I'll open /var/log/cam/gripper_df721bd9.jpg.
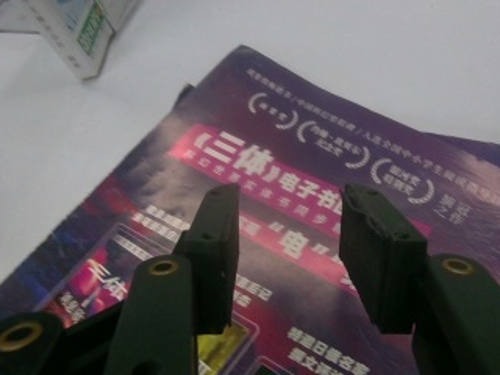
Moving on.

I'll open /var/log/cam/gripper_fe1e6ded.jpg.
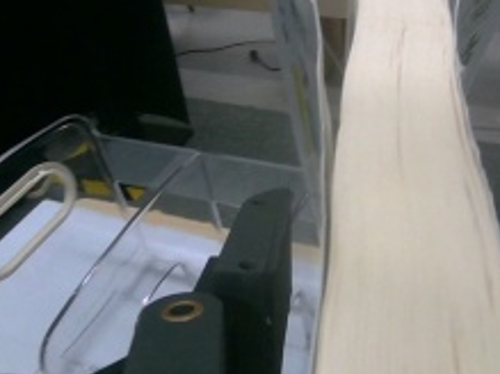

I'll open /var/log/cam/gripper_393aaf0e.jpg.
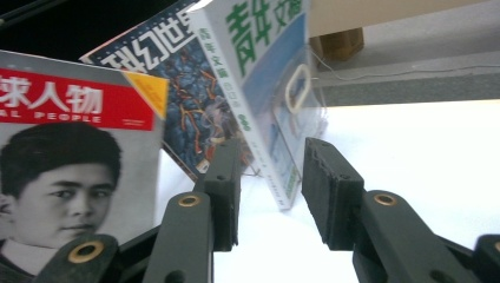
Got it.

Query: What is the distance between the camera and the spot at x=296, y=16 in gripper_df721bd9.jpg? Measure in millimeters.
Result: 253
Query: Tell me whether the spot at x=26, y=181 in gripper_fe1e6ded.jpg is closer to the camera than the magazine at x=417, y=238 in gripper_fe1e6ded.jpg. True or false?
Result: false
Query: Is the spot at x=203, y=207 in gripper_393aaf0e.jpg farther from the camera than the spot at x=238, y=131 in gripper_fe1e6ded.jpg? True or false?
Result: false
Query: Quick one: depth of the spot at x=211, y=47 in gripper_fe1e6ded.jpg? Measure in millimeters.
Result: 2224
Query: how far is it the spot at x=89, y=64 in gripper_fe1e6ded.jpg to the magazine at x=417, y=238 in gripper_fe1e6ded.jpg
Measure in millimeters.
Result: 1514
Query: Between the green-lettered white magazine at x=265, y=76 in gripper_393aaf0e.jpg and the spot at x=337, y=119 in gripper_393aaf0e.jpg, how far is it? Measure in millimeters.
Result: 215
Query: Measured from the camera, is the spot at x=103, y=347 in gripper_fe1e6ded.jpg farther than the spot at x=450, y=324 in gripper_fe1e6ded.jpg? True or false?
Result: true
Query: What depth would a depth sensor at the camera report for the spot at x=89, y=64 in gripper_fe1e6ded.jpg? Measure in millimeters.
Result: 1466
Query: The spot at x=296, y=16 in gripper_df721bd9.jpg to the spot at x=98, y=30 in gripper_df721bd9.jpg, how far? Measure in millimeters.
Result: 152
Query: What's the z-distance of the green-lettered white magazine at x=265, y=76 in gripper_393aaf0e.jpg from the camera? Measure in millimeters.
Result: 270
